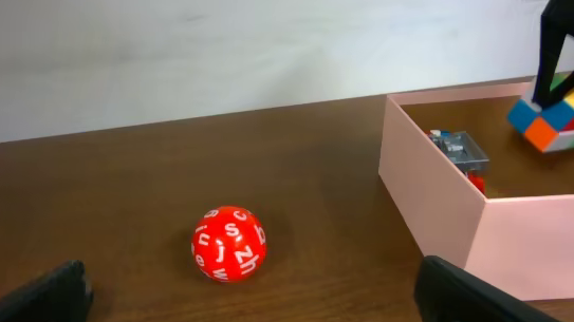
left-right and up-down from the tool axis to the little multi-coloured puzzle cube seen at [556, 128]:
0.269 m to the right / 0.040 m down
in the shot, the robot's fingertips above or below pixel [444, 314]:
above
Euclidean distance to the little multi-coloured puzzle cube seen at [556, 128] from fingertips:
0.345 m
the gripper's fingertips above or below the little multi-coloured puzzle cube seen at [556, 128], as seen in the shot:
below
